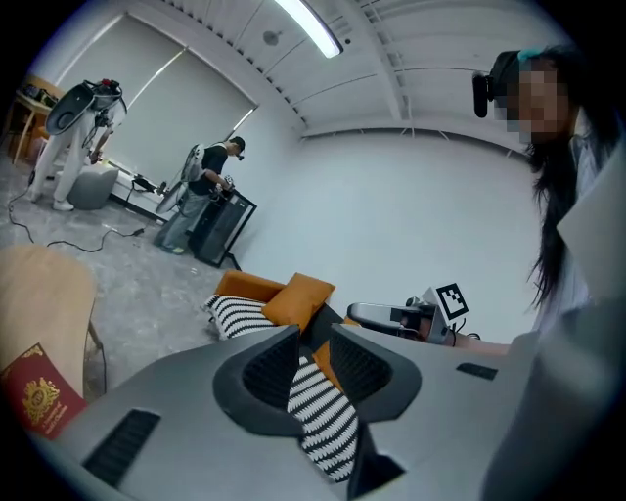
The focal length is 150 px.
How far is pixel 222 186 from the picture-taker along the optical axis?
142.2 centimetres

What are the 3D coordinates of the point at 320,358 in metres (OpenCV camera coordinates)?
(0.041, 0.666, 0.816)

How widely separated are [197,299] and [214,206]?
1259mm

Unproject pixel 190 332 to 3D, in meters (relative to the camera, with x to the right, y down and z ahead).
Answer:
(-0.901, 0.582, 0.820)

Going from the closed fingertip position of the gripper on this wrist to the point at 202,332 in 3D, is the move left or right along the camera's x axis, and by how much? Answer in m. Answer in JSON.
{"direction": "left", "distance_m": 0.855}

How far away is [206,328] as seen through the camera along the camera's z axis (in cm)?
95.9

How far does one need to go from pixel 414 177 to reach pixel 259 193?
2.382 meters

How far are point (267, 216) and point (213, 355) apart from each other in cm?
234.3

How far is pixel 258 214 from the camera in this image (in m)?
2.415

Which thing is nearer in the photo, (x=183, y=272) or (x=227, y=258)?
(x=183, y=272)

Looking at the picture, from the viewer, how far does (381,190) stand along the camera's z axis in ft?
4.107

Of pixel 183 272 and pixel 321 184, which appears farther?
pixel 321 184

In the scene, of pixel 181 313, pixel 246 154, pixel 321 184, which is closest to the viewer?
pixel 181 313

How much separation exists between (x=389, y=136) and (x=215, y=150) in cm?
198.1

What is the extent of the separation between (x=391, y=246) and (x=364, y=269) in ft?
0.901

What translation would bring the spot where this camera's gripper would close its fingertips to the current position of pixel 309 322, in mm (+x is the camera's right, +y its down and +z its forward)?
(-40, 477, 954)

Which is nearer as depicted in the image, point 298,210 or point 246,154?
point 298,210

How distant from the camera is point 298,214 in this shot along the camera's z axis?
5.882ft

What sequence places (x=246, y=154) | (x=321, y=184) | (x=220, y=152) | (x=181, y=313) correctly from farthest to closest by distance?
(x=246, y=154), (x=321, y=184), (x=220, y=152), (x=181, y=313)

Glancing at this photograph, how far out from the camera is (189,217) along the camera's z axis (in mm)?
1345

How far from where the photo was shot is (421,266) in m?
0.872

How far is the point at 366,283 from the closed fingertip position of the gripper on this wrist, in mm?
1038

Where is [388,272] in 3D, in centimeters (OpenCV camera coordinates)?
(53.5, 14.3, 99.1)

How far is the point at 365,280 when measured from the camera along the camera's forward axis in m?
1.072

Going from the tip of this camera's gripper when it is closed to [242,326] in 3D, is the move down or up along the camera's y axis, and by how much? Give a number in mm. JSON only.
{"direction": "down", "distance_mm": 371}

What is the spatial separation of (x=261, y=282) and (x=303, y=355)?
0.616 meters

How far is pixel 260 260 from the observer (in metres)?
1.906
